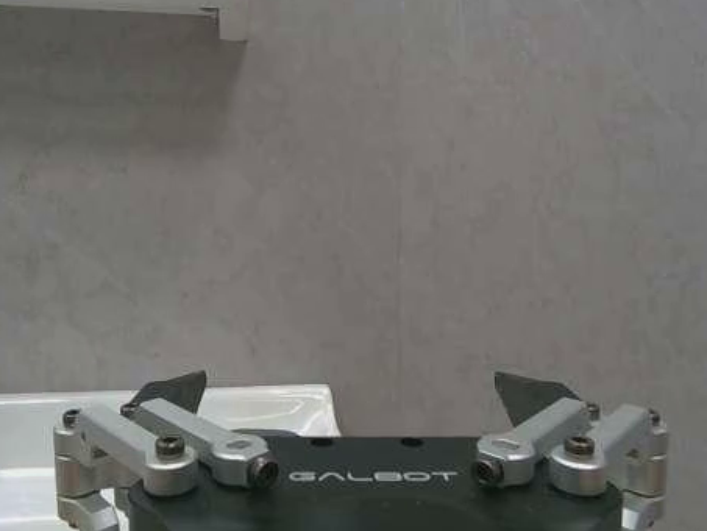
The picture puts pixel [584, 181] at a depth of 72 cm.
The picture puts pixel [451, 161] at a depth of 69 cm.
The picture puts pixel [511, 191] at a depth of 70 cm.
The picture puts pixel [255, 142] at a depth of 64 cm.
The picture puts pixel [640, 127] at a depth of 73 cm.
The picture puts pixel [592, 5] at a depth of 70 cm.
